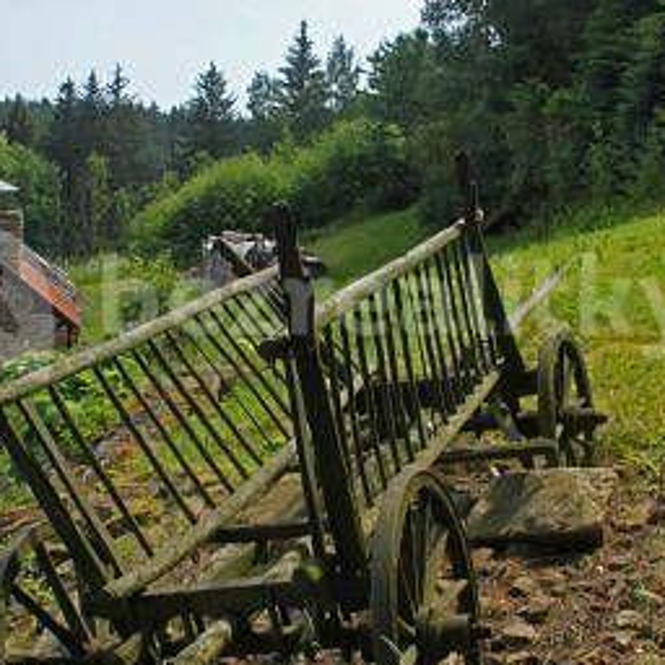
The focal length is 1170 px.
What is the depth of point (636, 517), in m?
6.100
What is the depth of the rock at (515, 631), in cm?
500.2
